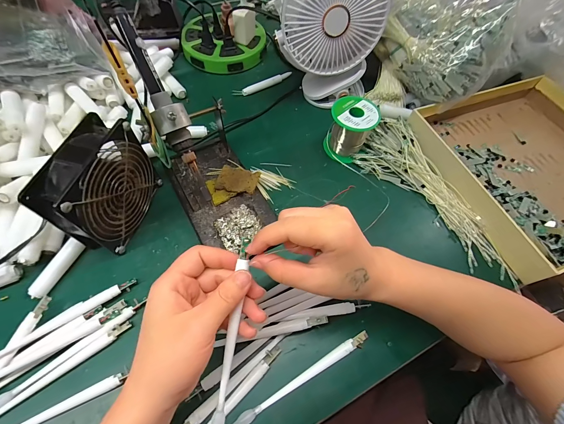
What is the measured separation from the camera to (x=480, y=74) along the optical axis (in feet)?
1.396

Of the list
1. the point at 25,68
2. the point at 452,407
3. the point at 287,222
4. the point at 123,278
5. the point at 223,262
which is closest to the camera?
the point at 287,222

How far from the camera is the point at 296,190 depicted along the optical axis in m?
0.403

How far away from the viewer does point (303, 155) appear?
43.2 cm

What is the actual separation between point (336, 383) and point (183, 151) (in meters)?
0.283

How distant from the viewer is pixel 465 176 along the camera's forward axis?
0.378m

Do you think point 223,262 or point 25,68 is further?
point 25,68

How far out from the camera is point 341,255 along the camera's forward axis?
8.05 inches

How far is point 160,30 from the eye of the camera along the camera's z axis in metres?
0.554

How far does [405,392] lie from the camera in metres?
0.440

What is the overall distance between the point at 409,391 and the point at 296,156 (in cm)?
42.8

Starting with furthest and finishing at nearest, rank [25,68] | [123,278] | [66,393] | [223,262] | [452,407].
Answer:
[452,407], [25,68], [123,278], [66,393], [223,262]

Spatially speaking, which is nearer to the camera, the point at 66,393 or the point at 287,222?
the point at 287,222

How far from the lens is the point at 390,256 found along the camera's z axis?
0.841 ft

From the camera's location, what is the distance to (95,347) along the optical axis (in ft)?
0.925

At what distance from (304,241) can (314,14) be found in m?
0.354

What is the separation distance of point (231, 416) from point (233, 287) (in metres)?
0.150

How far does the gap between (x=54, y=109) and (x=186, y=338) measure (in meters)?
0.418

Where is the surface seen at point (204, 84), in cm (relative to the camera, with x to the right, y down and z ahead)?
(-14.4, -23.8, 50.6)

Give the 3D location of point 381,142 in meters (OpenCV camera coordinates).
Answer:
(0.157, -0.111, 0.430)

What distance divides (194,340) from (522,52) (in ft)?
2.467

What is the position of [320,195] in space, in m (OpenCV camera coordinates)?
(0.057, -0.024, 0.400)

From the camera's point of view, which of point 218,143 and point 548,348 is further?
point 218,143
